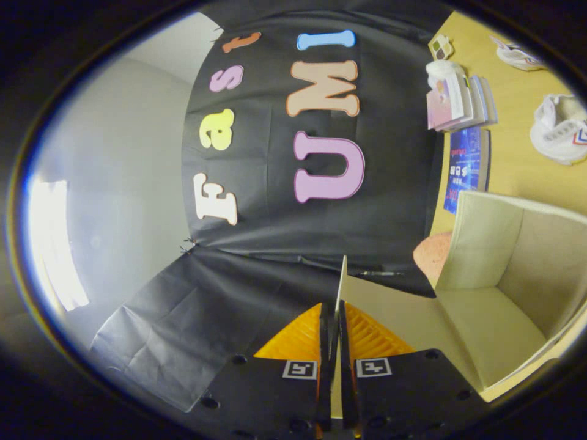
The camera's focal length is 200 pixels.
Prompt: Please report the distance between the lens and point (435, 258). (in cm) Number only.
Response: 43.2

Prompt: What's the depth to point (280, 172)? (in cm) Number only.
Response: 86.0

Prompt: Tell me how much more distant point (240, 268) is than point (493, 285). (in cm) Number only.
Response: 76.7

